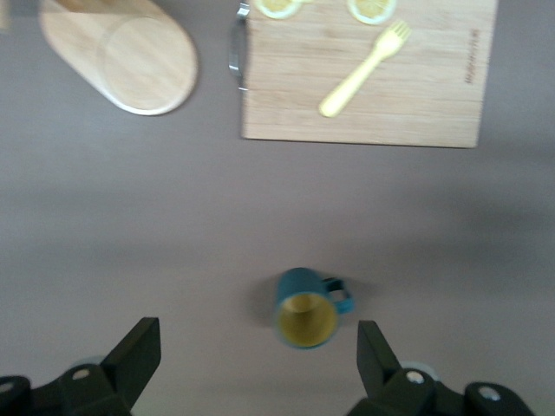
the cup distance from lens (m): 0.505
